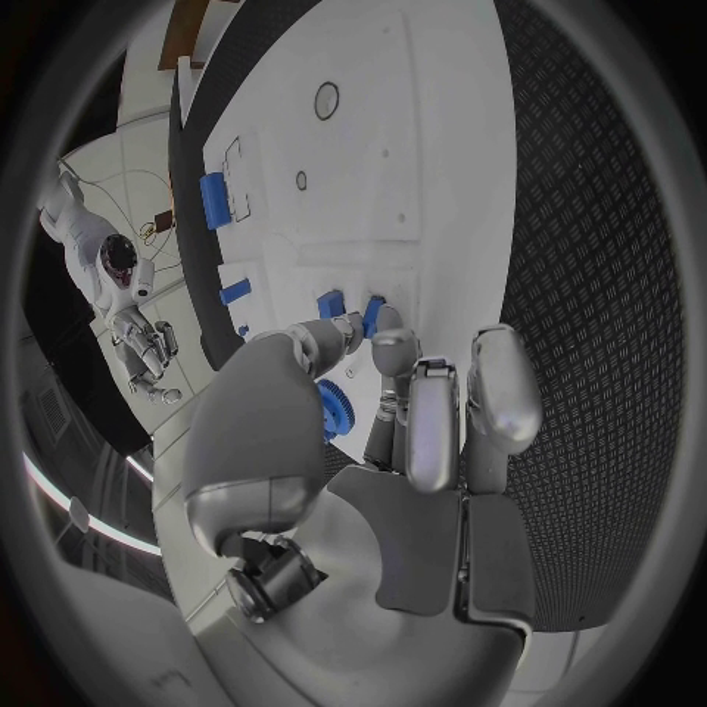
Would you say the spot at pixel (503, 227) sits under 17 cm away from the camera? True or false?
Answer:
true
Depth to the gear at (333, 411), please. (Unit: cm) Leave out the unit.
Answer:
20.7
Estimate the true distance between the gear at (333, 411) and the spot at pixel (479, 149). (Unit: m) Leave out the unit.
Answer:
0.208
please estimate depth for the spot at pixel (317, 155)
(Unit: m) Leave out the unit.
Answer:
0.110
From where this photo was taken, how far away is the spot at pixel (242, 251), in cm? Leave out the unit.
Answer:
22.8
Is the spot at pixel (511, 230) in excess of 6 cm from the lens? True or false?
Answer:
true
